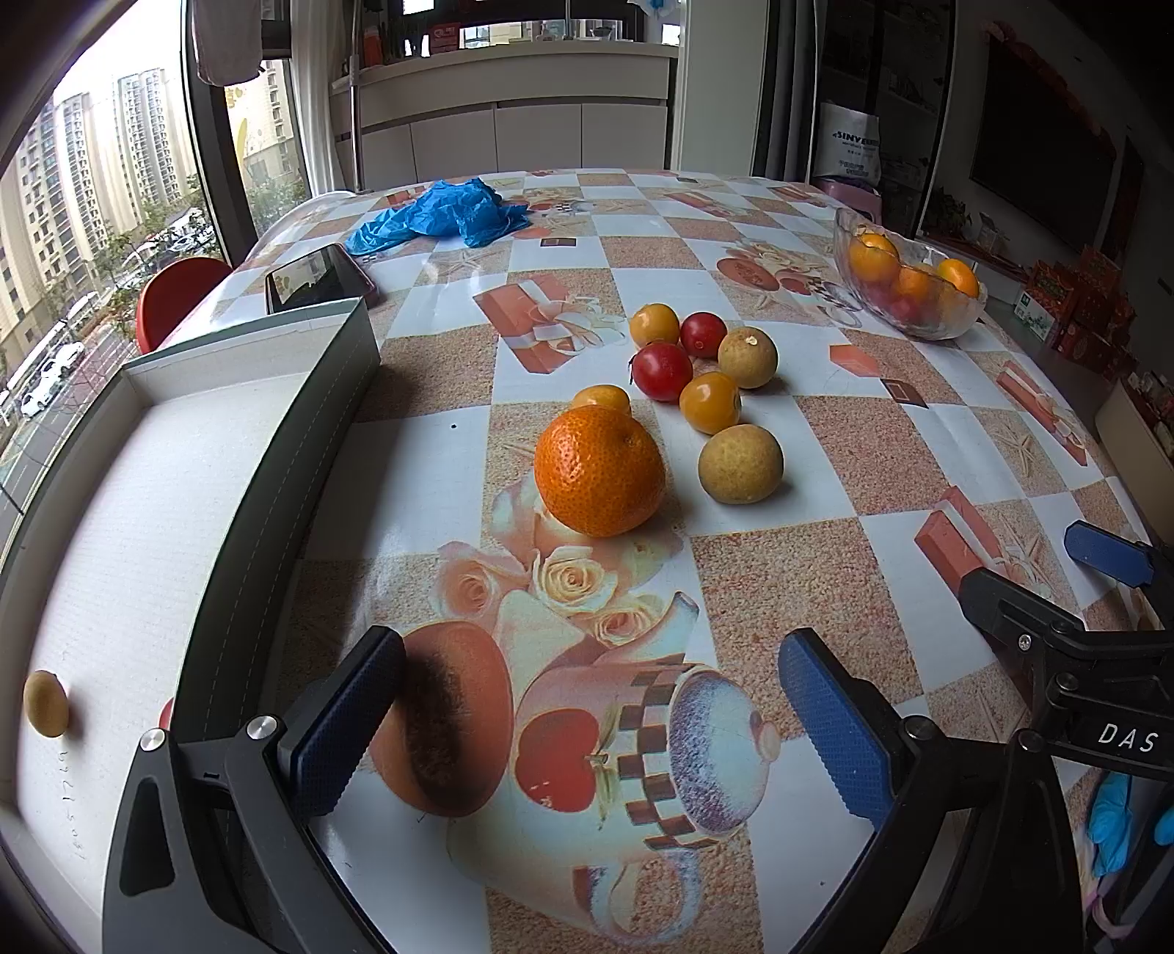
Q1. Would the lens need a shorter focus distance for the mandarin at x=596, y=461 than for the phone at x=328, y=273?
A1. Yes

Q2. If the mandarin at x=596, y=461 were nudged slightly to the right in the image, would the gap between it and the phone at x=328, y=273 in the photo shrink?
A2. No

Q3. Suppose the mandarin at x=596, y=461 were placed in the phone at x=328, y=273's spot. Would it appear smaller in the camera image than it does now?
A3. Yes

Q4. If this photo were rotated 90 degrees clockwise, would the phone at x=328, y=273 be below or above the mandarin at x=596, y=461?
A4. Above

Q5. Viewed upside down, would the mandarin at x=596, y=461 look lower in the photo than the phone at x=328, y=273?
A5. No

